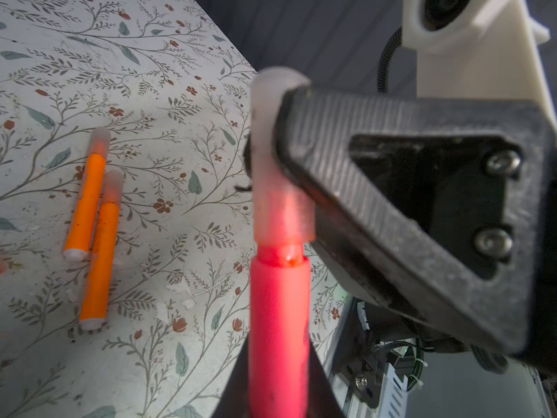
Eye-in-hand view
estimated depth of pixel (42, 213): 19.4 cm.
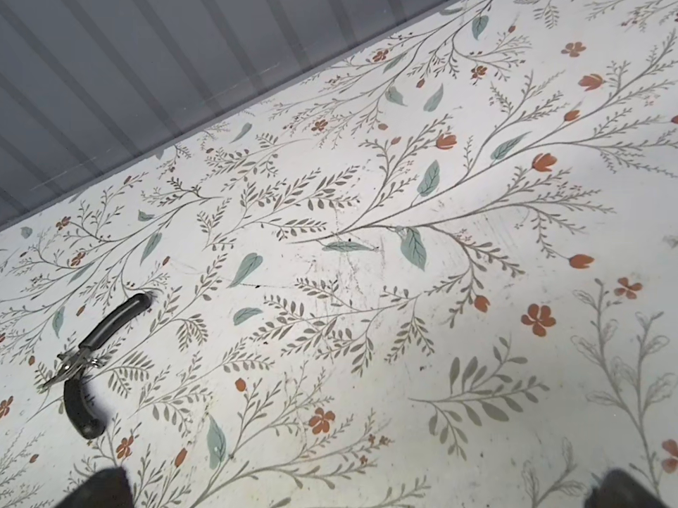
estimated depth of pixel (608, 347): 22.2 cm.
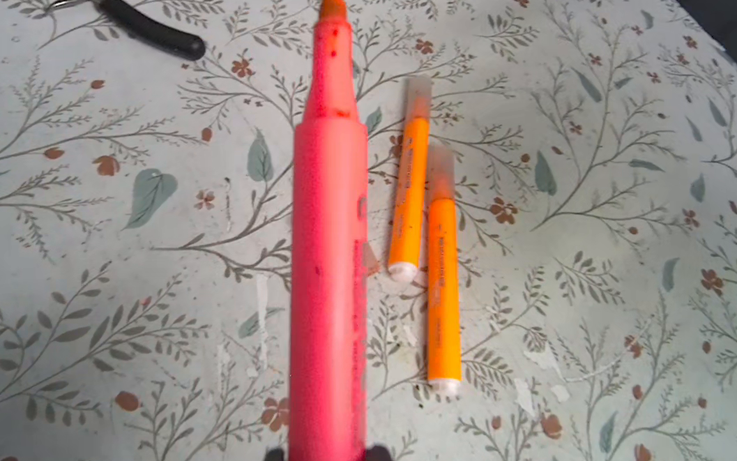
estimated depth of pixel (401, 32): 33.8 cm.
